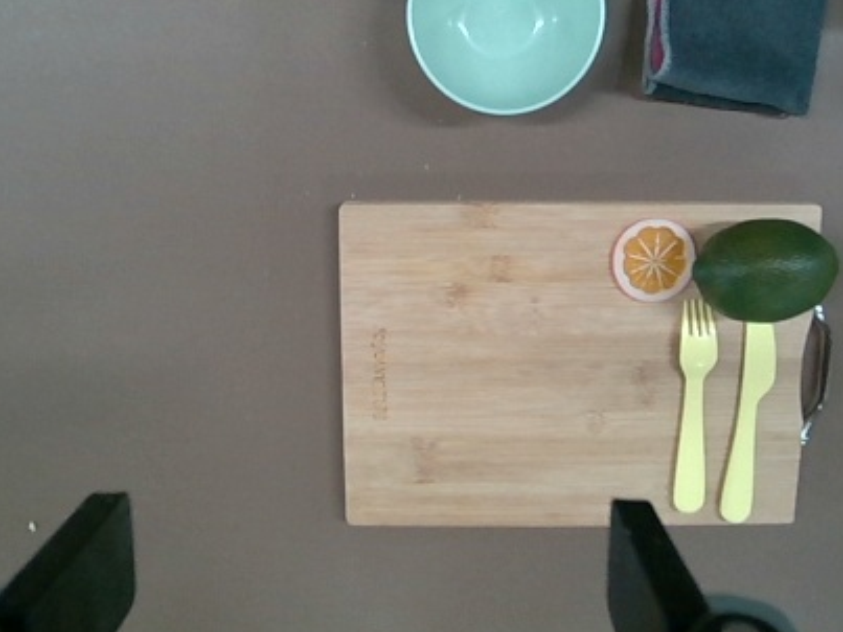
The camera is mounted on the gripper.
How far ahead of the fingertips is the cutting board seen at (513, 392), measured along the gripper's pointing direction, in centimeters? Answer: 40.3
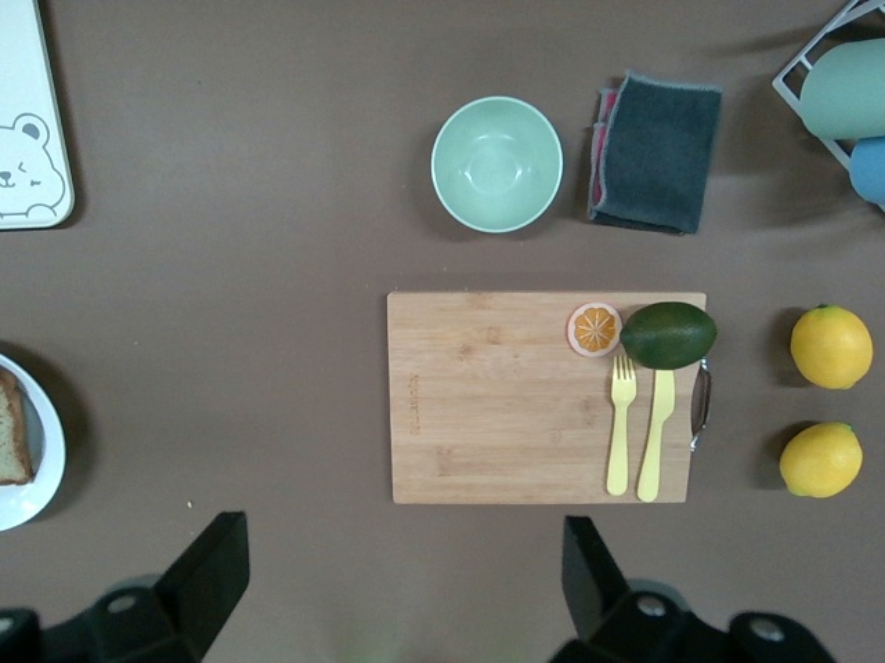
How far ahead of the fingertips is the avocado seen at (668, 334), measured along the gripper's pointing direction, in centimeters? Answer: 33.7
